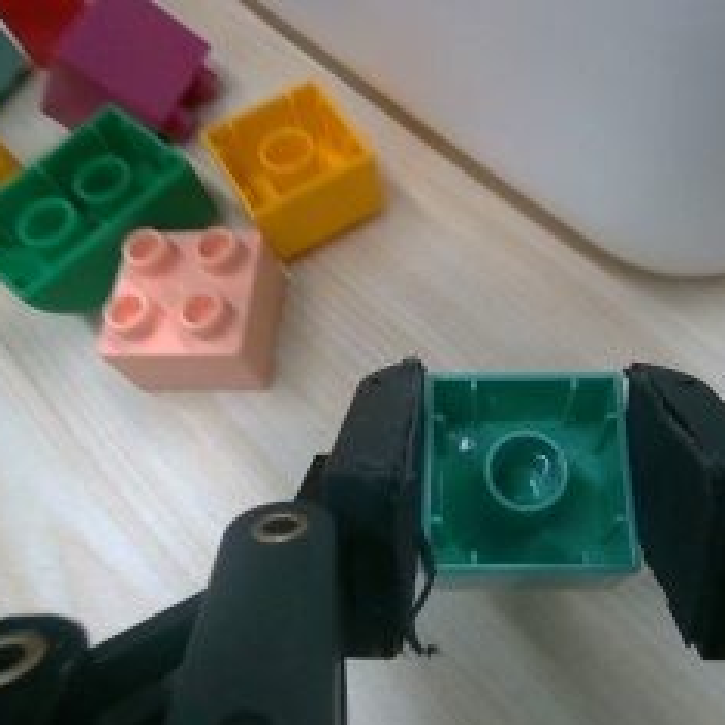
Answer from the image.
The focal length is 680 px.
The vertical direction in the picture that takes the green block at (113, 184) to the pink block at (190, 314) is down.
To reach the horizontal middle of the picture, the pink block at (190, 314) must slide right.
